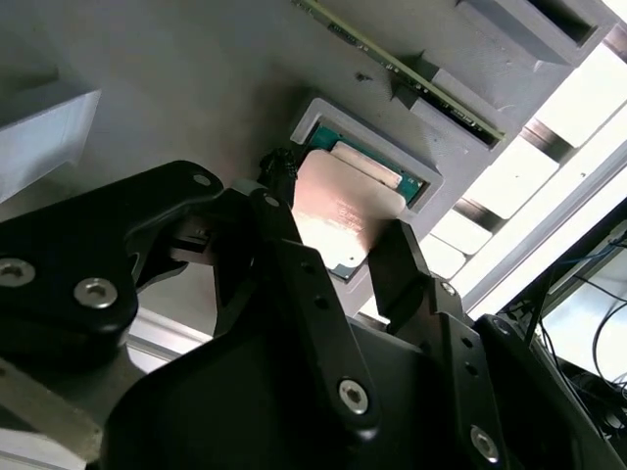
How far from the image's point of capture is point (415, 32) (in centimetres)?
13.0

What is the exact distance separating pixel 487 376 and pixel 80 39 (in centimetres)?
16.1

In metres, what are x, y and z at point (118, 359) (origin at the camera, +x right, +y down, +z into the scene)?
(-0.034, 0.022, 0.068)

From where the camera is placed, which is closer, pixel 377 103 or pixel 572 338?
pixel 377 103

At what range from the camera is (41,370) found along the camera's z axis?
0.060m

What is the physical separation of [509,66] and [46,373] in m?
0.156

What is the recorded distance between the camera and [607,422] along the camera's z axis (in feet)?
4.908

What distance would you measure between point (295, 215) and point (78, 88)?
0.091 m

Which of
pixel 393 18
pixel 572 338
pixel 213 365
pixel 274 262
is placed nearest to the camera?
pixel 213 365

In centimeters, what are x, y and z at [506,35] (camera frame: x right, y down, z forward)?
(6.5, -6.6, 12.9)

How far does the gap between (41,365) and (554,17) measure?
0.148 meters

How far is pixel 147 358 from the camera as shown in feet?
0.729

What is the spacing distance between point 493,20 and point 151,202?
0.118 metres

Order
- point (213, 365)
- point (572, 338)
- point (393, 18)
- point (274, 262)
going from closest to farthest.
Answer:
point (213, 365) < point (274, 262) < point (393, 18) < point (572, 338)

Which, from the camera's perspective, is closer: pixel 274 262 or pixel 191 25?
pixel 274 262

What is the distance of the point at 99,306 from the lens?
0.064 m

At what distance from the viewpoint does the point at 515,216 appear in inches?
6.89

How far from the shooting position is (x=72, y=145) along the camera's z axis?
0.480 ft

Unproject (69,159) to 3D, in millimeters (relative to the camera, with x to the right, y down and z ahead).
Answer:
(-95, -28, 150)

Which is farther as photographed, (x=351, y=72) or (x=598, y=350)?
(x=598, y=350)

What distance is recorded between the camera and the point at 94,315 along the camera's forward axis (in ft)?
0.205

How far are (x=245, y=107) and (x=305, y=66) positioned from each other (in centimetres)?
2.6

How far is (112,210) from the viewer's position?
85mm
